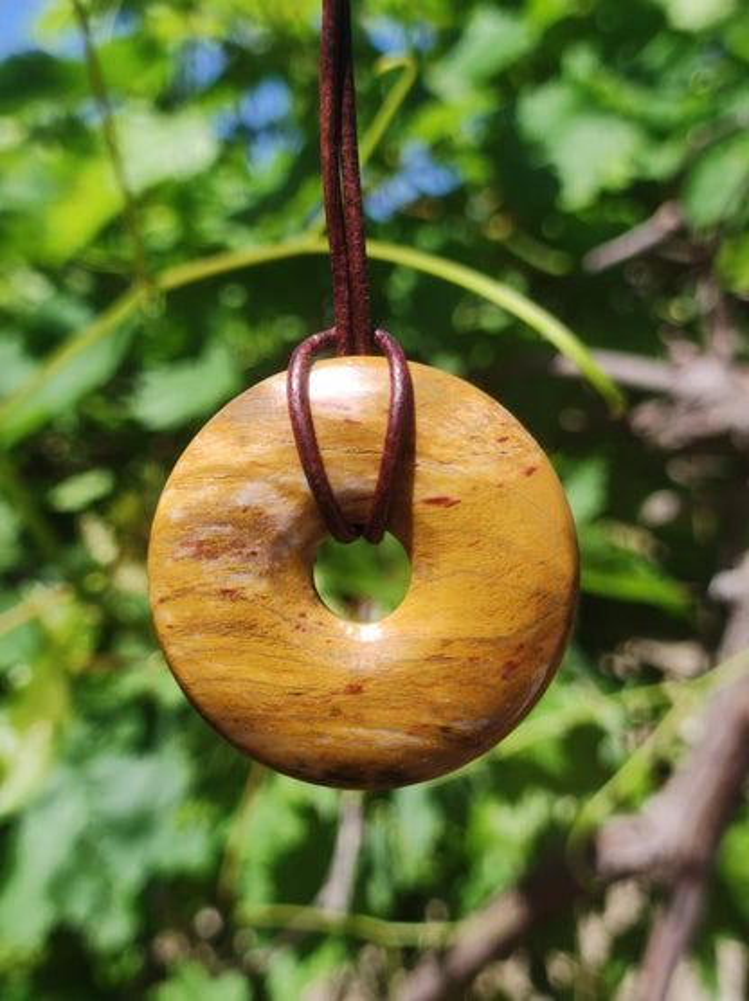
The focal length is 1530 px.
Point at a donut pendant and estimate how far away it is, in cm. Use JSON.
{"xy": [388, 661], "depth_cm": 14.3}
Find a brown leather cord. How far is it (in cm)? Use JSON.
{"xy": [314, 449], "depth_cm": 14.3}
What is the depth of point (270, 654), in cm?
14.4
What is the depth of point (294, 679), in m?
0.144
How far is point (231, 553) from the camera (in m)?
0.144
